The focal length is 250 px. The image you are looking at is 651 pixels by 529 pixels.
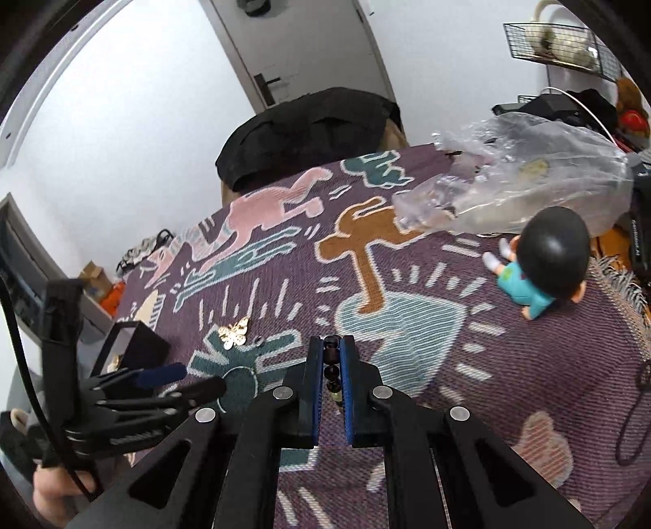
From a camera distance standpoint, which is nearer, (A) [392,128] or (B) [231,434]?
(B) [231,434]

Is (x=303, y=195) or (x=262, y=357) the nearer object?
(x=262, y=357)

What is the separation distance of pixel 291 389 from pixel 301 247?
9.91 inches

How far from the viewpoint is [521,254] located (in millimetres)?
134

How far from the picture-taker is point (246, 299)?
0.956 ft

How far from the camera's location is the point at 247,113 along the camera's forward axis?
133.0cm

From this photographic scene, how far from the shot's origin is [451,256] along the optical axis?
0.743 feet

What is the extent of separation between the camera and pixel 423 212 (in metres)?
0.23

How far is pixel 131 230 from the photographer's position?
1615 millimetres

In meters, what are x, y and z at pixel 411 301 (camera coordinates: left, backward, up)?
(-0.075, -0.208, -0.032)

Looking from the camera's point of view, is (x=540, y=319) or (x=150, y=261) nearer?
(x=540, y=319)

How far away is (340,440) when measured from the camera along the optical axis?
14.3 cm

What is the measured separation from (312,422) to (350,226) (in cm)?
27.5

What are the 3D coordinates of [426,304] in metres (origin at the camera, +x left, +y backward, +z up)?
(-0.086, -0.201, -0.033)

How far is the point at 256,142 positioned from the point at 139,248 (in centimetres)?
160.2

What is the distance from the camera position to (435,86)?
875 mm

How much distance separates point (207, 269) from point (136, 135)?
65.04 inches

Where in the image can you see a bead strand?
[332,369]
